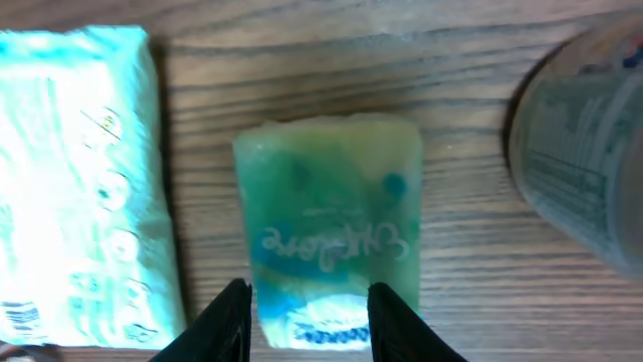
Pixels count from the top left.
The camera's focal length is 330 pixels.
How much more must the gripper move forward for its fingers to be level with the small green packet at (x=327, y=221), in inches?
0.2in.

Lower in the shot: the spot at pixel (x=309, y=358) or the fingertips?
The spot at pixel (x=309, y=358).

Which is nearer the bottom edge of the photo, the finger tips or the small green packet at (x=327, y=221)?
The finger tips.

